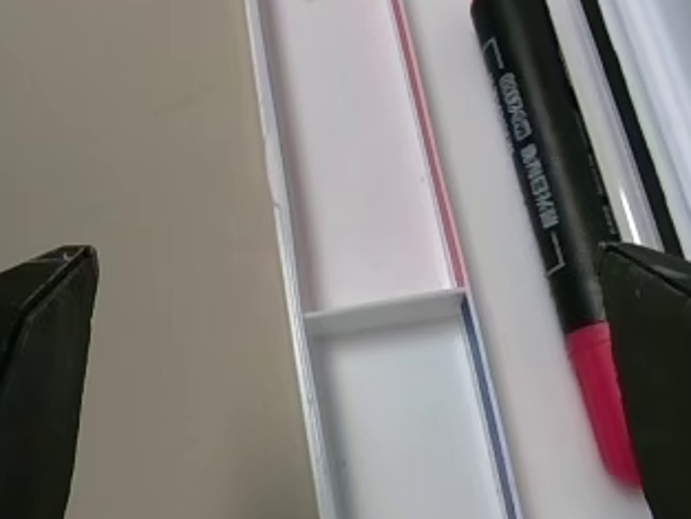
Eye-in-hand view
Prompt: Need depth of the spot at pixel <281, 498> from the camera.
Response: 187 mm

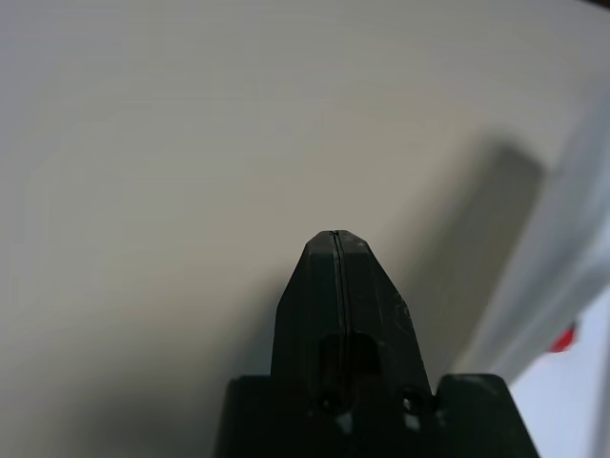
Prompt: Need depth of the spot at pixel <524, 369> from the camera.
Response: 144 mm

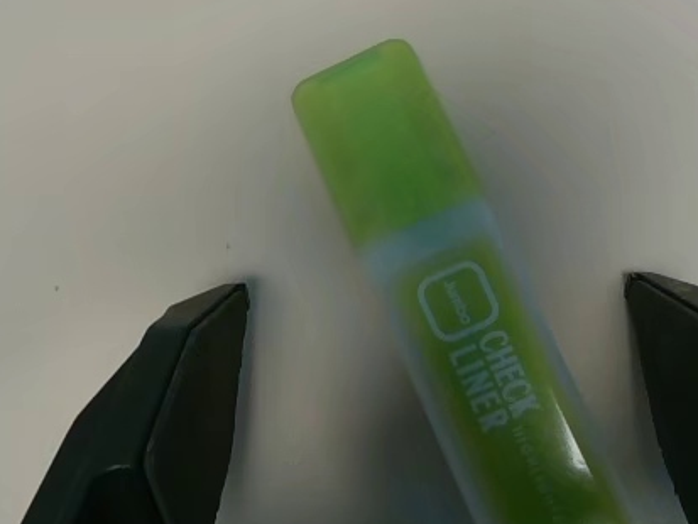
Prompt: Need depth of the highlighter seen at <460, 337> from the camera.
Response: 112 mm

